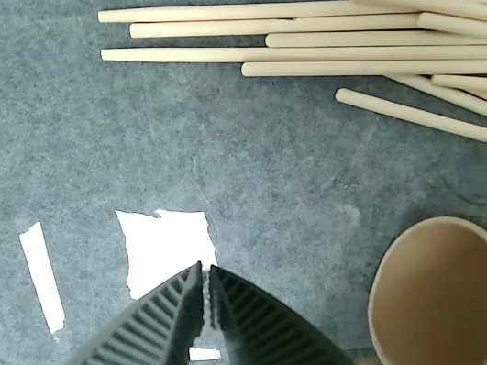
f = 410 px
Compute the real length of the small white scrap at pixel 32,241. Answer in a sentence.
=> The estimated length of the small white scrap at pixel 32,241 is 0.059 m.
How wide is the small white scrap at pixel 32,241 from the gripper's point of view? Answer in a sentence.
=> The span of the small white scrap at pixel 32,241 from edge to edge is 0.012 m.
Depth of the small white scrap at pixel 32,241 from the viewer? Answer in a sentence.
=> In camera coordinates, the small white scrap at pixel 32,241 has a depth of 0.210 m.
